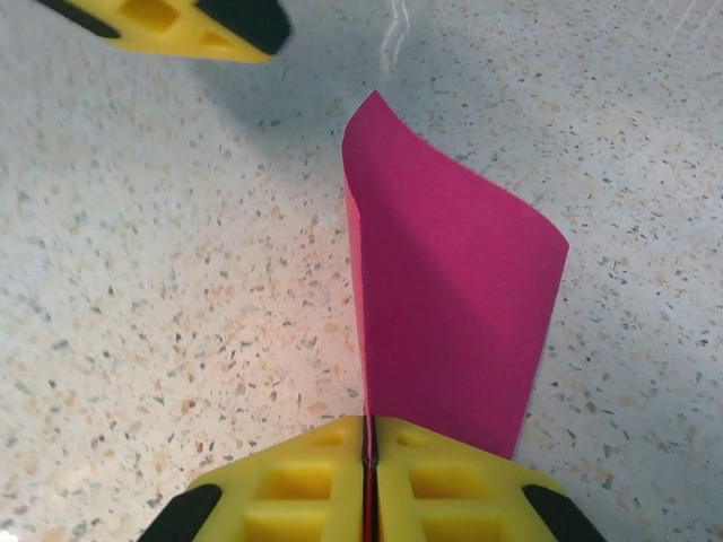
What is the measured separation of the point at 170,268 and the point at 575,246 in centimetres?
14.9

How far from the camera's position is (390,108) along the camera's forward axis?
21.1 centimetres

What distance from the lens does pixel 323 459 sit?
0.070 meters

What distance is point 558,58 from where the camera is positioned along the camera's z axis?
0.802 ft

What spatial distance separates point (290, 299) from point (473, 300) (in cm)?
6.1

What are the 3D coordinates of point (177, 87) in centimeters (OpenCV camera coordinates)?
(-9.1, -9.2, 21.5)

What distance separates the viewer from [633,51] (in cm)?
25.2

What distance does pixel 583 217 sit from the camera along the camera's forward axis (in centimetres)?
17.6

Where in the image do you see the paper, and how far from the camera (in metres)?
(452, 305), 0.147 metres

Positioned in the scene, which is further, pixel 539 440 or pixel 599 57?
pixel 599 57

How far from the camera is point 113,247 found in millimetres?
158

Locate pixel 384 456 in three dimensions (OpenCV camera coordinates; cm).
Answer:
(0.3, 2.9, 7.1)

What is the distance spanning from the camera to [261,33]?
10.6 centimetres

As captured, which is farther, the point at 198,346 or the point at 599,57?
the point at 599,57

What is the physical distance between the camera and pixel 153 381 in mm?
131

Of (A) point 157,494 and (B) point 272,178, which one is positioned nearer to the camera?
(A) point 157,494

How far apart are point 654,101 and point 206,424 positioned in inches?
10.04

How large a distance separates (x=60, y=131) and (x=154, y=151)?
0.046 metres
